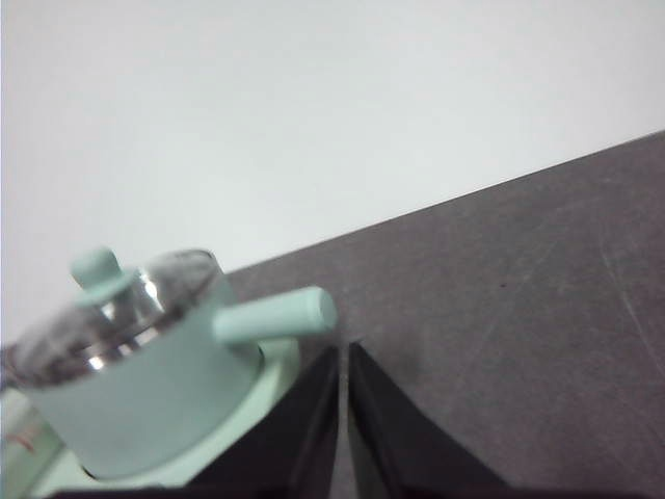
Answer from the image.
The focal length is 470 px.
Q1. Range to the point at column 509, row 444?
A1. roughly 29.8 cm

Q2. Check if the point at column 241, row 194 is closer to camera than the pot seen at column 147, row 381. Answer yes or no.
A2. no

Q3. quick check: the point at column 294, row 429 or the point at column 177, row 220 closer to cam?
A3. the point at column 294, row 429

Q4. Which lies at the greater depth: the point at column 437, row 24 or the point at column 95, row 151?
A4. the point at column 95, row 151

